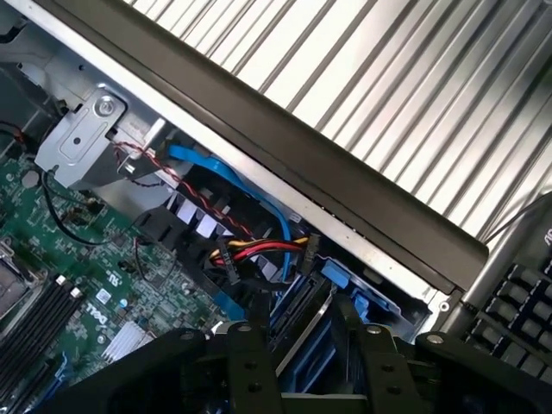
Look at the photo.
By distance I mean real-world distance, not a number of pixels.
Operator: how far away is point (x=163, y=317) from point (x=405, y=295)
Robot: 9.7 inches
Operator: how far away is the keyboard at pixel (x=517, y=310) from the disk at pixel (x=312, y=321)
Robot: 8.9 inches
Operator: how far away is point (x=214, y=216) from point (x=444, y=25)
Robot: 13.9 inches
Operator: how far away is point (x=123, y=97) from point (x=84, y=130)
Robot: 1.7 inches
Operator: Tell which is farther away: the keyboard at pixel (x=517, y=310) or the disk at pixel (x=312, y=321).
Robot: The keyboard
